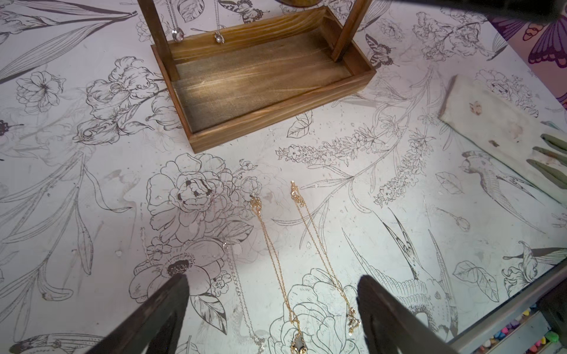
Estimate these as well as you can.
1. To close up the space between the gripper and the small pendant at (219, 38), which way should the gripper move sideways?
left
2. Can you tell me whether the jewelry display stand at (288, 63) is within 15 cm of the gripper's fingertips in a straight line? True or false?
false
3. After the gripper moves 10 cm in its pointing direction, are the fingertips short of the point level with the small pendant at (219, 38)? True or false?
true
4. Which vertical direction in the image should the gripper move in to avoid contact with the small pendant at (219, 38)?
down
